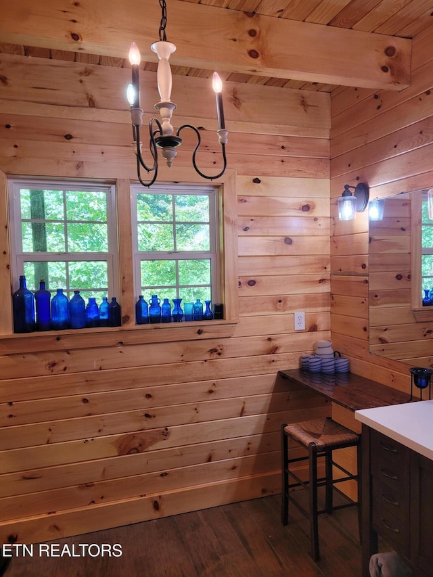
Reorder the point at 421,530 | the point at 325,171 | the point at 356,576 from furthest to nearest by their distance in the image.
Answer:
the point at 325,171, the point at 356,576, the point at 421,530

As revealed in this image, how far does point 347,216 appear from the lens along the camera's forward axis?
247 centimetres

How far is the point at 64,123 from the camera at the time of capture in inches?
91.6

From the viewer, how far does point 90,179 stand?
7.83ft

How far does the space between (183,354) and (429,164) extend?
1.70 meters

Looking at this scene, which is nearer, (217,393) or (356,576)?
(356,576)

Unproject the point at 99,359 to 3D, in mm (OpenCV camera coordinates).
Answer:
(-679, 413, 2420)

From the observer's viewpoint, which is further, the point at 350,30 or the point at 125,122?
the point at 125,122

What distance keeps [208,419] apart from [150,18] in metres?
2.16

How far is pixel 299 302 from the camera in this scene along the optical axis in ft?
9.25

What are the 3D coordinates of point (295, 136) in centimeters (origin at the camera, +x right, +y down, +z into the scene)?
(53, -101, 276)

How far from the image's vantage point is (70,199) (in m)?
2.44

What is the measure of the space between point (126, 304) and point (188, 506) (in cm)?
131

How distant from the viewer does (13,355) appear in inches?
89.4

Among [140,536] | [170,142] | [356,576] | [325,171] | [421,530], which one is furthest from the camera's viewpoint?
[325,171]

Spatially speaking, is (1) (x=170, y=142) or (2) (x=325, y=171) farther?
(2) (x=325, y=171)

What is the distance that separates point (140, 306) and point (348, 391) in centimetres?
129

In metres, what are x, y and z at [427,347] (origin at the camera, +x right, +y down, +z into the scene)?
(1.04, 0.29, 2.04)

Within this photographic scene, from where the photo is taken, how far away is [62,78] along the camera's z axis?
7.57 ft

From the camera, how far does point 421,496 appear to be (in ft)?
5.03

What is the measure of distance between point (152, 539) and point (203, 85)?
268 cm

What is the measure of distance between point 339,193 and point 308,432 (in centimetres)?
153

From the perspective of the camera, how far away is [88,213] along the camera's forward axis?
2475 mm
